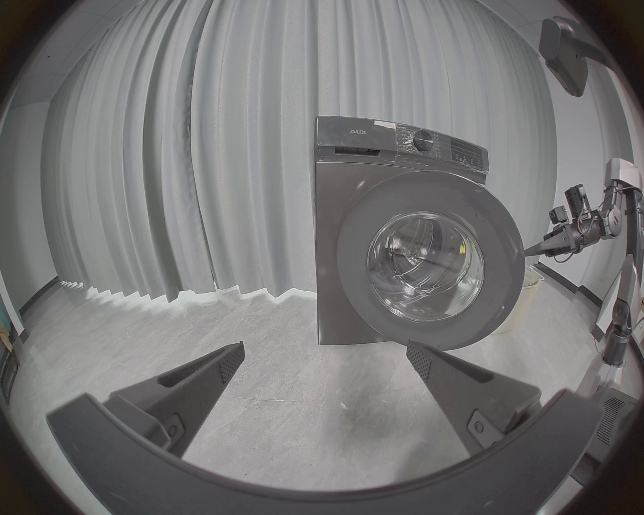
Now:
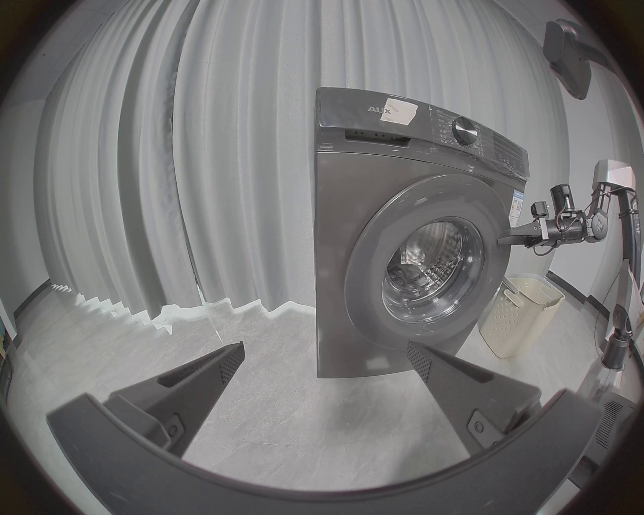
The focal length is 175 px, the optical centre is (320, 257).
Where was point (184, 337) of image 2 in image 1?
[199, 318]
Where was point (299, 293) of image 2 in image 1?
[301, 280]
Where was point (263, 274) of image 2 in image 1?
[271, 261]
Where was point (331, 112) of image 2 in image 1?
[325, 135]
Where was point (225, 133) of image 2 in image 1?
[238, 141]
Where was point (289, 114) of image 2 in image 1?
[293, 126]
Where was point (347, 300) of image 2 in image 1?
[339, 266]
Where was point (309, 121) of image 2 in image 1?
[309, 130]
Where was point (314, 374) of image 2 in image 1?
[315, 343]
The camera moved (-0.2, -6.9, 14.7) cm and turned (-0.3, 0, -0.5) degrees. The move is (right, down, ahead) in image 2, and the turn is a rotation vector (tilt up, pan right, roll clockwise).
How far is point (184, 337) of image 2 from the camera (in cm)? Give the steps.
Match in image 1: (199, 318)
Lens distortion: too large to triangulate
Depth by eye: about 70.9 cm
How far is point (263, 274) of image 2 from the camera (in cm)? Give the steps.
Match in image 1: (271, 261)
Lens distortion: small
With the camera's turn undone = (271, 261) rotated by (0.3, 0, 0.5) degrees = (271, 260)
Disparity in y = 260 - 274 = -14 px
Pixels from centre = 260 - 257 = 3 px
Depth = (focal length * move down - pixels from centre * move ahead) / disparity = (175 * (-6.9) - 3 * 14.7) / (-14) = (-1207.5 - 44.1) / (-14) = -1251.6 / (-14) = 89.4 cm
